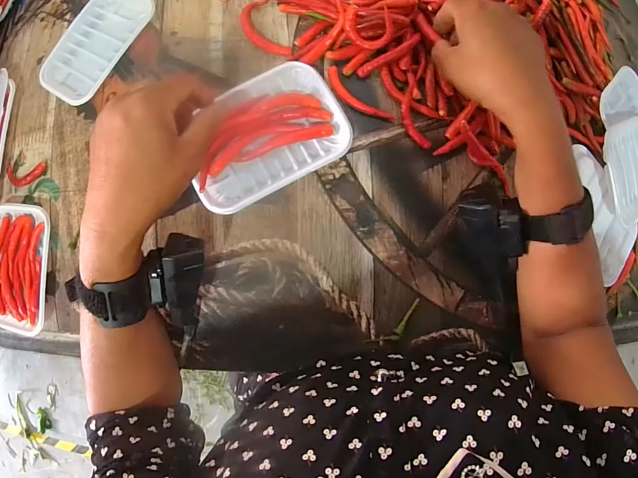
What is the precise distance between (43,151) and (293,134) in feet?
0.865

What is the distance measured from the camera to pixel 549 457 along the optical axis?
0.149 m

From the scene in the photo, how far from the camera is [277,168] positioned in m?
0.308

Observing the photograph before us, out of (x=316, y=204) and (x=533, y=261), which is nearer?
(x=533, y=261)

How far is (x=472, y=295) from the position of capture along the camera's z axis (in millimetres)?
318

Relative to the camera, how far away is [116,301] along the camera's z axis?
221 millimetres

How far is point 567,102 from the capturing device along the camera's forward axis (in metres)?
0.303

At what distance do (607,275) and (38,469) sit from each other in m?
1.772

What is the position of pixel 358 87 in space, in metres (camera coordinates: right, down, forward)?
(0.038, -0.135, 0.317)

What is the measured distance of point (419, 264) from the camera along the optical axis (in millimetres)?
317

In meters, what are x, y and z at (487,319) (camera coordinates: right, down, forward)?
(0.158, 0.070, 0.318)

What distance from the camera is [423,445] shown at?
0.589ft

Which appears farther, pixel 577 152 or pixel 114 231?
pixel 577 152

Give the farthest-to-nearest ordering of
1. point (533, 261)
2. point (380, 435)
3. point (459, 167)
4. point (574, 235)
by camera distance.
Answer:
point (459, 167) > point (533, 261) > point (574, 235) > point (380, 435)

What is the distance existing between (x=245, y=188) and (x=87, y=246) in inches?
5.46

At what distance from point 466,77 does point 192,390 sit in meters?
1.086

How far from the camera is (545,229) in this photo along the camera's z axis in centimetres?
23.2

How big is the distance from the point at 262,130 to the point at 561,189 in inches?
9.21

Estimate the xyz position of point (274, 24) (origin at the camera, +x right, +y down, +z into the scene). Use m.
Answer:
(-0.035, -0.205, 0.313)

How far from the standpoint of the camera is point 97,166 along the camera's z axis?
0.206 m

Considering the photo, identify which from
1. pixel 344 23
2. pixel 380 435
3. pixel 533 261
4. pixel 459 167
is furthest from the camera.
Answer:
pixel 459 167

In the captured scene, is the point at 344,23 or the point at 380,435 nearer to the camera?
the point at 380,435

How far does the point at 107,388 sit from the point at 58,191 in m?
0.205
